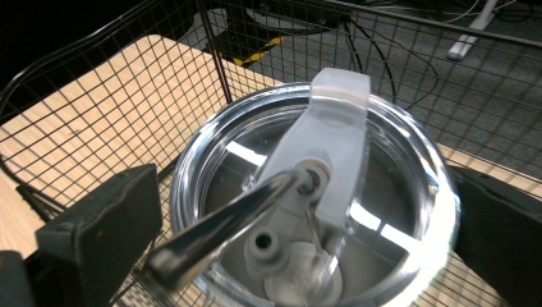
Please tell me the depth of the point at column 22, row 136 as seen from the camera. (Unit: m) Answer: 0.371 meters
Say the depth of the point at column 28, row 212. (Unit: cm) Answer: 29.8 centimeters
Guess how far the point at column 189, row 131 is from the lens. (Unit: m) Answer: 0.344 meters
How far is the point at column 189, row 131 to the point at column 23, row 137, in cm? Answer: 23.3 centimeters
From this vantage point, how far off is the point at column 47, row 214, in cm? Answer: 21.5 centimeters
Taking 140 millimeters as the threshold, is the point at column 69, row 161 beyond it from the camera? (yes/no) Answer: Yes
